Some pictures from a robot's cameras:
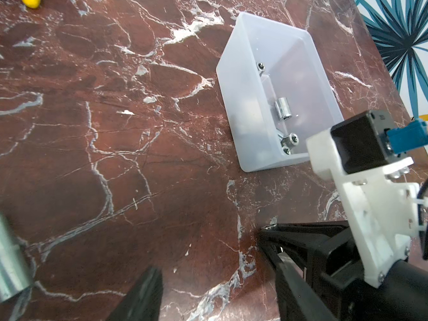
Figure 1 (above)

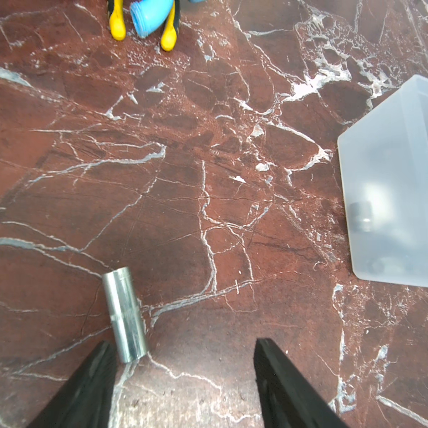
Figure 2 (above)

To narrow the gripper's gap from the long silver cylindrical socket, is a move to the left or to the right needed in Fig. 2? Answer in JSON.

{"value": "left"}

